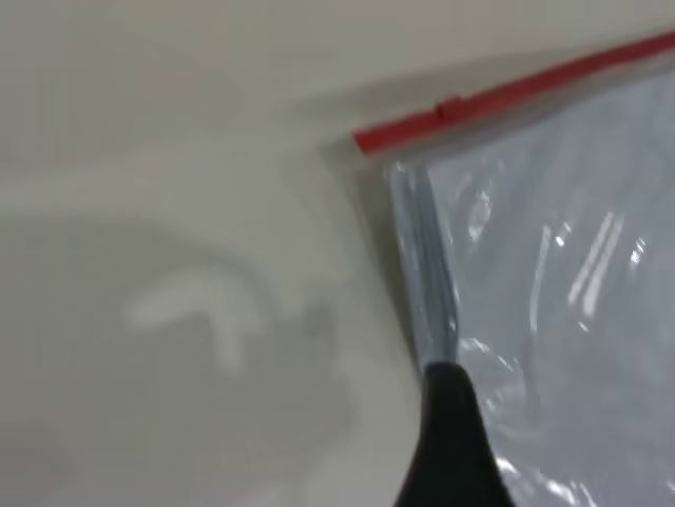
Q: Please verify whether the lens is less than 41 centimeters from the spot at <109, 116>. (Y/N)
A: Y
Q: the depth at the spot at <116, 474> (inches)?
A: 9 inches
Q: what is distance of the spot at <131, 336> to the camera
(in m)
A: 0.22 meters
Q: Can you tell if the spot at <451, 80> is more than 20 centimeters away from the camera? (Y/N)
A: Y
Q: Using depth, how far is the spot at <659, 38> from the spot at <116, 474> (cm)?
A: 32 centimeters
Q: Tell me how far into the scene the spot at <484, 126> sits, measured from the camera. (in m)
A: 0.29 meters
